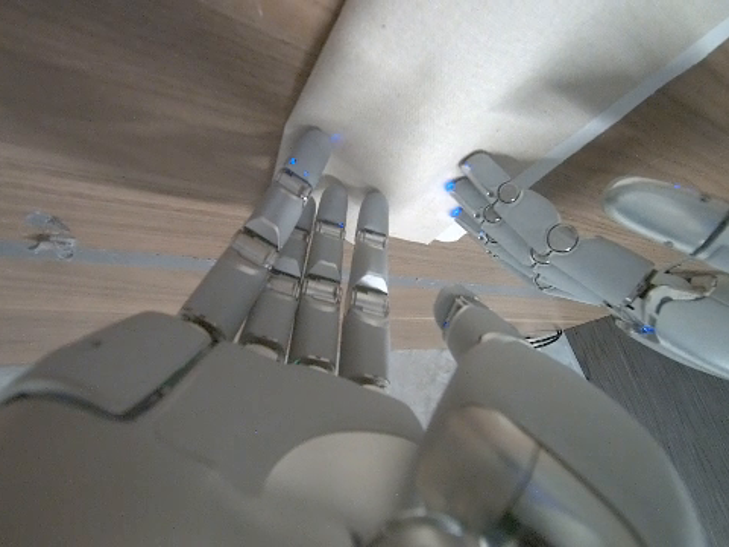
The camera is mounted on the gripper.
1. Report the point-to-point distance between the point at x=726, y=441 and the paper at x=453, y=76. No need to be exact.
71 inches.
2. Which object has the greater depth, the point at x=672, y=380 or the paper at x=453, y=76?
The point at x=672, y=380.
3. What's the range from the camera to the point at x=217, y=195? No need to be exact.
6 inches.
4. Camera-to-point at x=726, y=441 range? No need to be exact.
51 inches.
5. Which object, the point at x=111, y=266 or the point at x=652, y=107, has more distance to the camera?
The point at x=111, y=266.
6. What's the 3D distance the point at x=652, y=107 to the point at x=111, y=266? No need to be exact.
11 inches.
